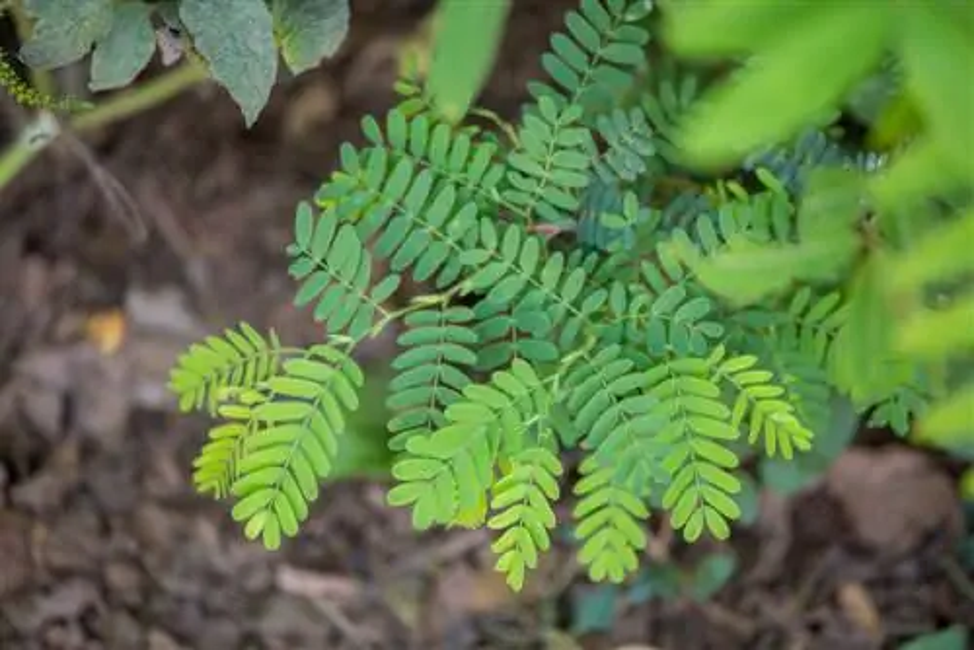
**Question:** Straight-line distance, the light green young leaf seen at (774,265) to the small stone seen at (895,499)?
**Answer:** The distance is about 0.192 metres.

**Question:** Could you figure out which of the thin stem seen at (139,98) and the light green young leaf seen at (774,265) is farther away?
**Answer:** I think the thin stem.

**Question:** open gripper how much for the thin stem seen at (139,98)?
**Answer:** Maybe 0.006 metres.

